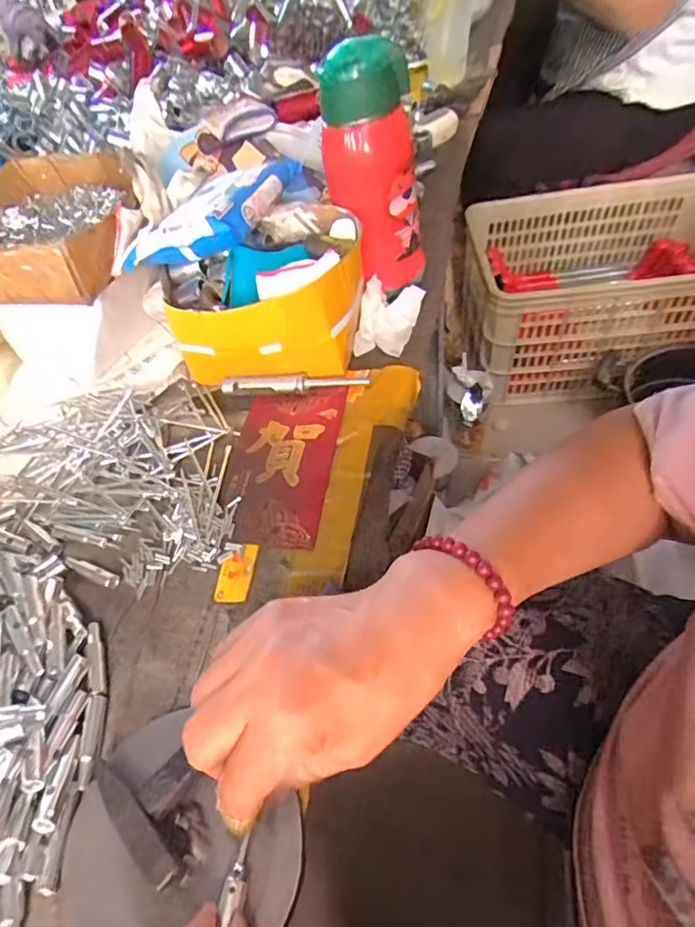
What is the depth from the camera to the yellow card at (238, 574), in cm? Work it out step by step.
Edge pixels: (245, 544), (230, 605)
Actual size parallel to the image plane ≈ 4.4 cm
Apparent size = √((245 - 230)² + (605 - 544)²) = 63 px
Focal length ≈ 540 px
Distance = focal length × actual size / apparent size = 540 × 4.4 / 63 = 37.7 cm
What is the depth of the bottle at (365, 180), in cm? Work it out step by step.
Edge pixels: (363, 34), (384, 294)
Actual size parallel to the image plane ≈ 23.0 cm
Apparent size = √((384 - 363)² + (294 - 34)²) = 261 px
Distance = focal length × actual size / apparent size = 540 × 23.0 / 261 = 47.6 cm
